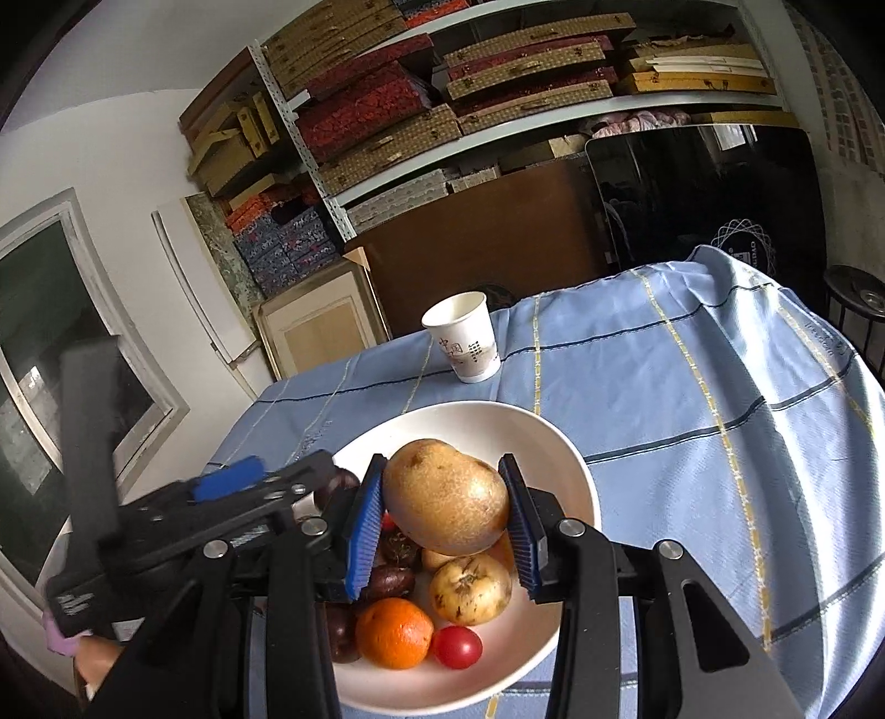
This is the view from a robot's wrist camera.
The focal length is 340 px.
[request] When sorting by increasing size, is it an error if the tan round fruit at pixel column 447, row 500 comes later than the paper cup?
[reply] Yes.
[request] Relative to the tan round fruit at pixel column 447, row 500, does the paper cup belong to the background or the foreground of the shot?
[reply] The background.
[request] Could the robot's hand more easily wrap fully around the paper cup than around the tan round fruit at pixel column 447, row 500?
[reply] No.
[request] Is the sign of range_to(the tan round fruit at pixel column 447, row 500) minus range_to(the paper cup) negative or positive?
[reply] Negative.
